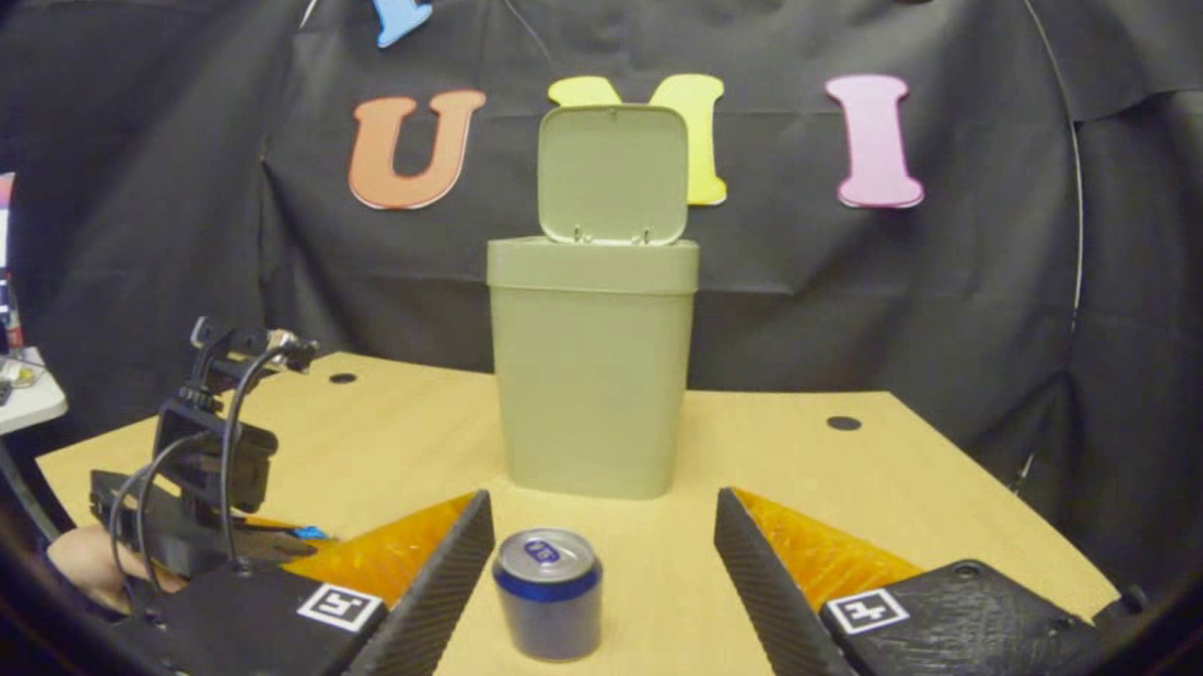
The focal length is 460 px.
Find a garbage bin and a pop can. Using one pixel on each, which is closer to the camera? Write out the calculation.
Garbage bin: at (591, 369), depth ≈ 42.7 cm
Pop can: at (547, 592), depth ≈ 20.0 cm
Compare the depths: 20.0 < 42.7
Answer: pop can
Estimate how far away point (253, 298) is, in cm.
84.3
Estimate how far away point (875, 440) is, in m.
0.56
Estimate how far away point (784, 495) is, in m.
0.44
